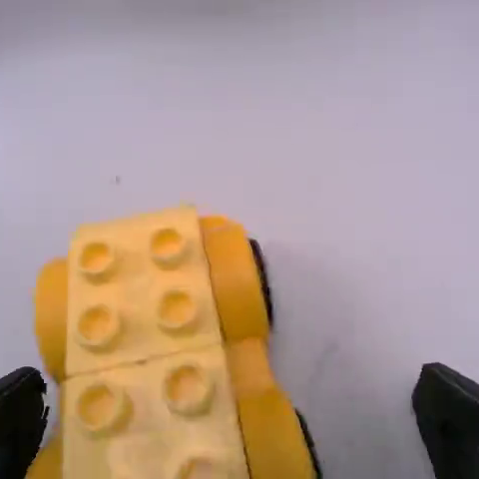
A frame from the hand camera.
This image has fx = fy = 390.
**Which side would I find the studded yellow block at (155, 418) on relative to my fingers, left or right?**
left

